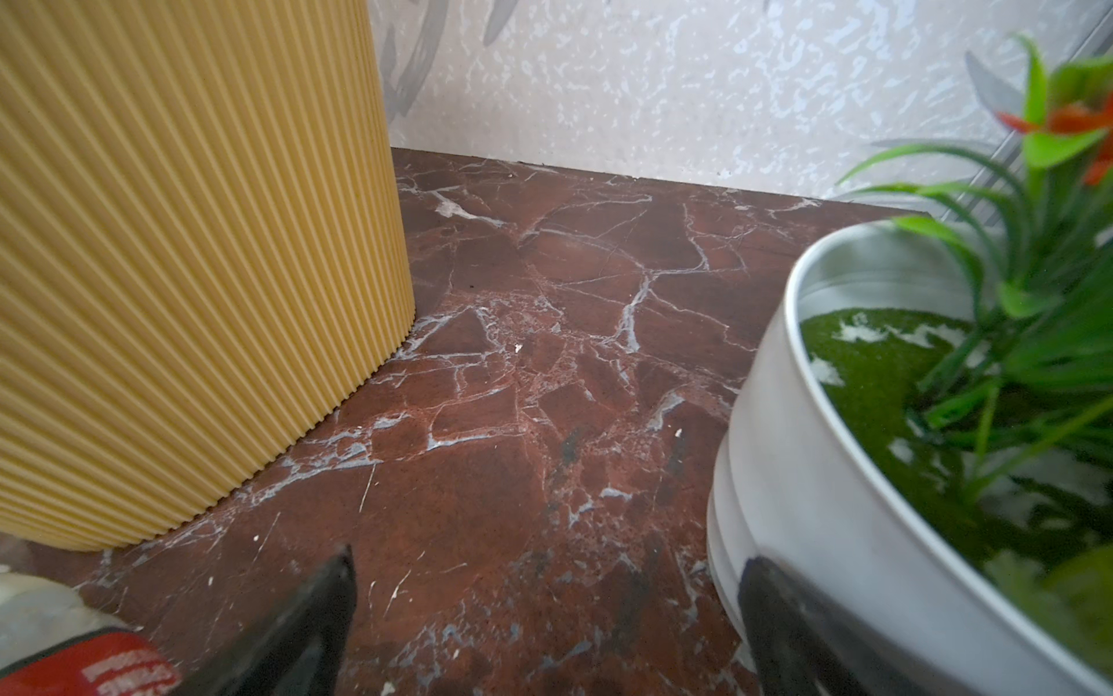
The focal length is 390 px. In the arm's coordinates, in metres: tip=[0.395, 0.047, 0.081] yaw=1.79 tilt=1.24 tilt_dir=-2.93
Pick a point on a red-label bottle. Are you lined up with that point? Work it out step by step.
Red-label bottle: at (90, 669)
Spot straight below the gripper: (531, 640)
Error right in the image ≈ -0.109 m
Error up in the image ≈ -0.014 m
Image right, in the arm's axes = (cos(yaw), sin(yaw)) = (cos(1.79), sin(1.79)) = (-0.217, 0.976)
Image up, in the arm's axes = (-sin(yaw), cos(yaw)) = (-0.976, -0.217)
Move = error right × image right + error up × image up = -0.109 × (-0.217, 0.976) + (-0.014) × (-0.976, -0.217) = (0.037, -0.103) m
Target = tip + move = (0.395, 0.047) + (0.037, -0.103) = (0.432, -0.056) m
Distance to move = √(0.037² + (-0.103)²) = 0.109 m
Lined up (within 0.02 m)? 0.109 ≥ 0.02, so no
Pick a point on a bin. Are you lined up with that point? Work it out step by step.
Bin: at (180, 271)
Spot straight below the gripper: (531, 640)
Error right in the image ≈ -0.112 m
Error up in the image ≈ 0.073 m
Image right, in the arm's axes = (cos(yaw), sin(yaw)) = (cos(1.79), sin(1.79)) = (-0.217, 0.976)
Image up, in the arm's axes = (-sin(yaw), cos(yaw)) = (-0.976, -0.217)
Move = error right × image right + error up × image up = -0.112 × (-0.217, 0.976) + 0.073 × (-0.976, -0.217) = (-0.047, -0.125) m
Target = tip + move = (0.395, 0.047) + (-0.047, -0.125) = (0.348, -0.078) m
Distance to move = √((-0.047)² + (-0.125)²) = 0.134 m
Lined up (within 0.02 m)? 0.134 ≥ 0.02, so no
